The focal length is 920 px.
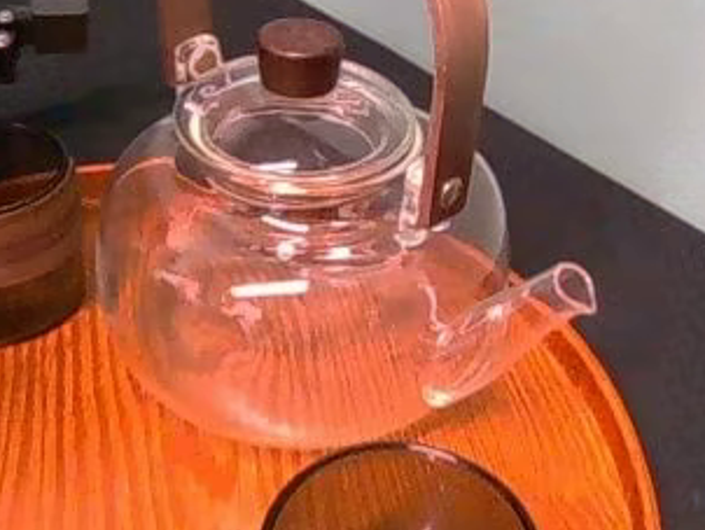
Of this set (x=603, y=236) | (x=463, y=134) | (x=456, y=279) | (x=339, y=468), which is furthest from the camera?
(x=603, y=236)

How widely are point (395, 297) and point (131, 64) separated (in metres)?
0.33

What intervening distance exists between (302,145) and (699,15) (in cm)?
22.3

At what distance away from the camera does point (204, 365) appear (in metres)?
0.28

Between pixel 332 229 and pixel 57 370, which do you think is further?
pixel 57 370

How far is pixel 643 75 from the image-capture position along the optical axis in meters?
0.44

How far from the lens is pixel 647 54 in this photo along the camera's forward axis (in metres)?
0.44

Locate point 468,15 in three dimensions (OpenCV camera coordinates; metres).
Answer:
(0.029, -0.063, 0.236)

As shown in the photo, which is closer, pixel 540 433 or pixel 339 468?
pixel 339 468

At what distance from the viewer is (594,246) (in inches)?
16.60

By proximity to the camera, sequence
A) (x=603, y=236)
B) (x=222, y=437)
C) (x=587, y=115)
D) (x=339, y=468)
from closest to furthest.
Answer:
(x=339, y=468), (x=222, y=437), (x=603, y=236), (x=587, y=115)

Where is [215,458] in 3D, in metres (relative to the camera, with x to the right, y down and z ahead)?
(-0.046, 0.065, 0.306)

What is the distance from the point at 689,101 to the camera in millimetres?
428

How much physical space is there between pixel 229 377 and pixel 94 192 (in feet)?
0.54

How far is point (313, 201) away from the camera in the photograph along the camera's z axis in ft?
0.90

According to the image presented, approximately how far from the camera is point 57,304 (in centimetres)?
34.8

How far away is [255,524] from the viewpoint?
285 mm

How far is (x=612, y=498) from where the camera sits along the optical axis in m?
0.30

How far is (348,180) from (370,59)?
31.8 centimetres

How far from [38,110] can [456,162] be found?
1.037 feet

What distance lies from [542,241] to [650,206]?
0.219ft

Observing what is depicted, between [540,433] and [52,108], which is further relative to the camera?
[52,108]

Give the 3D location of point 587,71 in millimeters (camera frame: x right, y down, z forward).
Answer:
(119, -98, 472)
